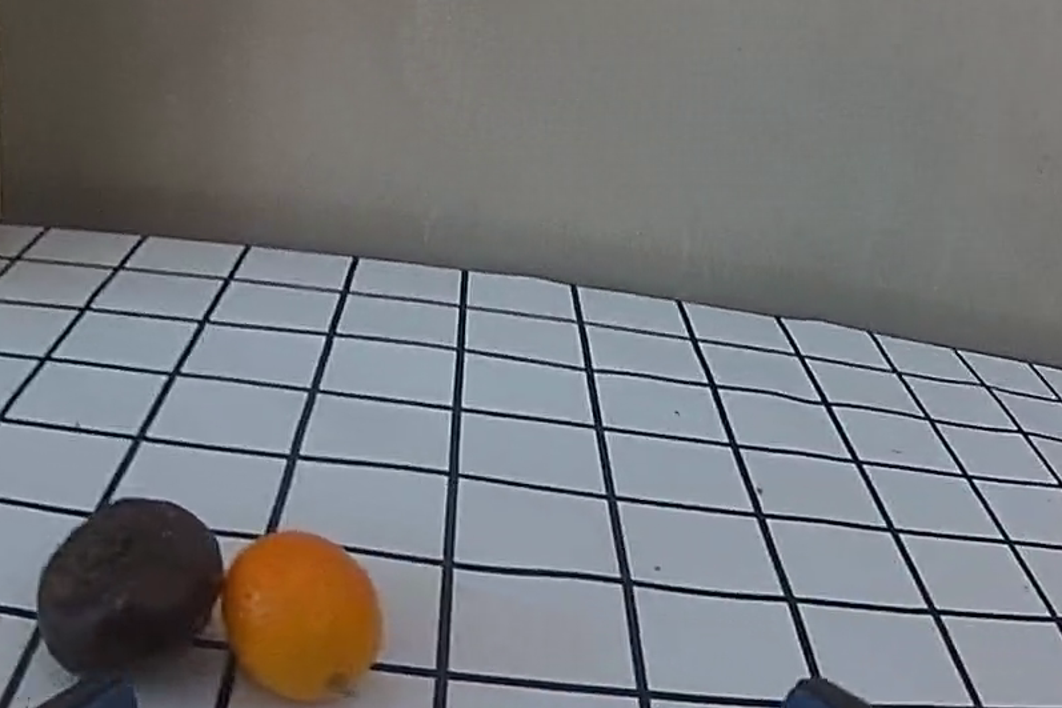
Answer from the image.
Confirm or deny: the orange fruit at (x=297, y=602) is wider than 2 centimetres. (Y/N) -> Y
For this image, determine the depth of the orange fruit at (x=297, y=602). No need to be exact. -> About 20 centimetres
